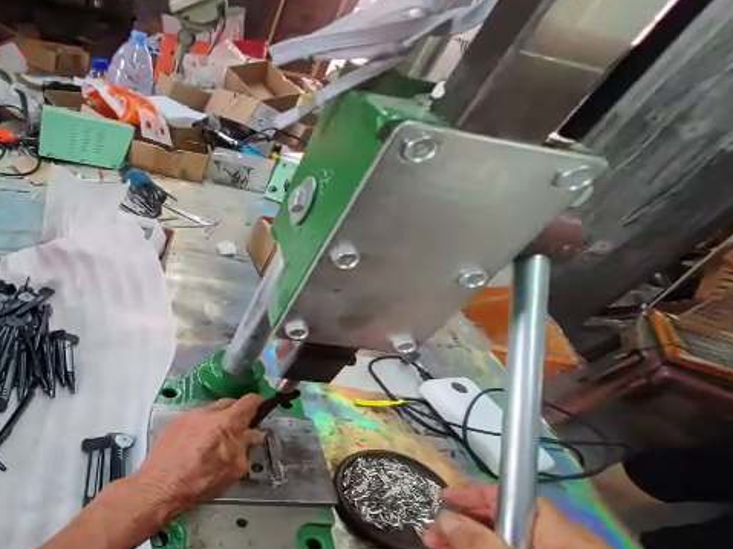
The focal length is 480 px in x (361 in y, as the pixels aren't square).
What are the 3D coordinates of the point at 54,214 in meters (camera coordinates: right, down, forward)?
(-0.359, -0.103, 0.512)

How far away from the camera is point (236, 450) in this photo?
0.917ft

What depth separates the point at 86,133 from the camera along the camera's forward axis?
2.757 ft

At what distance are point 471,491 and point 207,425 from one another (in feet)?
0.512

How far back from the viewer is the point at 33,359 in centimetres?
39.4

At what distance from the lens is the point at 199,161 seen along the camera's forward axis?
99.4 cm

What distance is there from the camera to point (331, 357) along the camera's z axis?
263 millimetres

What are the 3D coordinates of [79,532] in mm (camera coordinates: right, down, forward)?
(-139, 175, 192)

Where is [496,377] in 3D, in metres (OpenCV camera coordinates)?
(0.169, 0.194, 0.738)

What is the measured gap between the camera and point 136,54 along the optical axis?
3.481ft

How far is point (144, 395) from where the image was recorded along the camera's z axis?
0.408 meters

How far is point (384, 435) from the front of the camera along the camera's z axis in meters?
0.517

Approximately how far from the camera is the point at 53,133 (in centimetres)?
80.3
